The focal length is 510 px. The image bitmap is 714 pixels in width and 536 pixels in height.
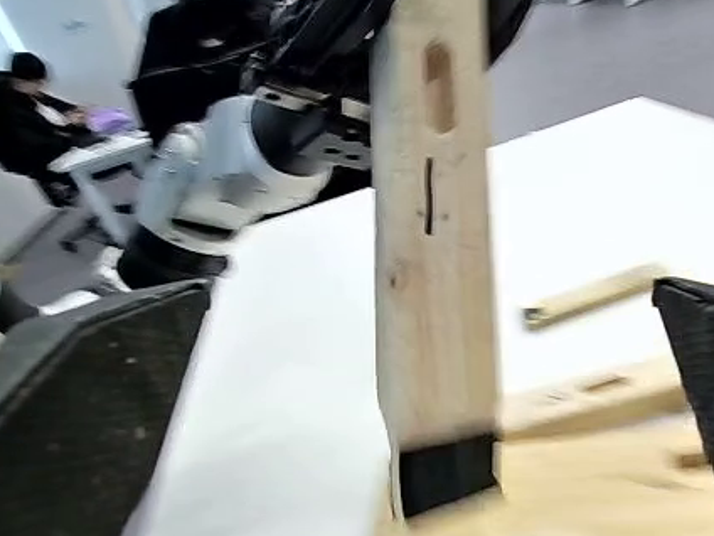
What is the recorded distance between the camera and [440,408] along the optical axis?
165mm

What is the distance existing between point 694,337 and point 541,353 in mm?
336

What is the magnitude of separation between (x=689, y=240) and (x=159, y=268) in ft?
1.471

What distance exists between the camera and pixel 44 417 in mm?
62

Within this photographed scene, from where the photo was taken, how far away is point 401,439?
0.166 meters

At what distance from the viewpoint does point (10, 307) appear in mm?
353

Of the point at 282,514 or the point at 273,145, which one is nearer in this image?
the point at 273,145

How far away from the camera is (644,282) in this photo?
40.9 cm

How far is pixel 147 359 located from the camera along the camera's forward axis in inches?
3.18

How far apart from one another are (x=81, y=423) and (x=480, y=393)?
0.125 m

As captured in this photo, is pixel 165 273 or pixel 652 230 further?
pixel 652 230

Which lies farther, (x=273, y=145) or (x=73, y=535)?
(x=273, y=145)

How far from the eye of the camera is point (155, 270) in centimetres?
35.0

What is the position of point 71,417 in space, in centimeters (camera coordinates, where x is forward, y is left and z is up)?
(6.6, 3.4, -1.8)

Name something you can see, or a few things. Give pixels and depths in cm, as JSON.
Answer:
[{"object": "held leg", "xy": [435, 174], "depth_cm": 16.7}]

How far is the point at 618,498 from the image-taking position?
25.4 cm

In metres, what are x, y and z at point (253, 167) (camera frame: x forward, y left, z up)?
(0.268, 0.052, 0.051)
